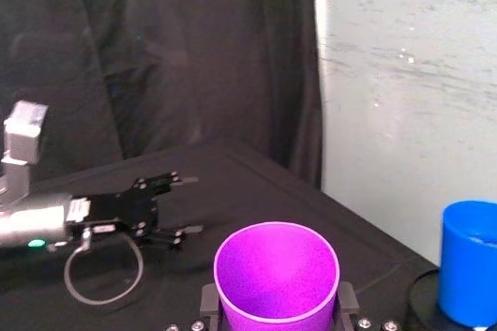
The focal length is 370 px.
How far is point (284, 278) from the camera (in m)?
0.176
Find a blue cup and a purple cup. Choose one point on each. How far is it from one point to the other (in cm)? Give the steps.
Blue cup: pixel (469, 280), depth ≈ 25.7 cm
Purple cup: pixel (275, 267), depth ≈ 17.4 cm
Offset across the image ≈ 14.5 cm
Depth offset = 25.7 - 17.4 = 8.3 cm
Distance = √(offset across the image² + depth offset²) = √(14.5² + 8.3²) = 16.7 cm
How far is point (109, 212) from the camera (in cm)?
42.0
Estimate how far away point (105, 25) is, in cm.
72.8
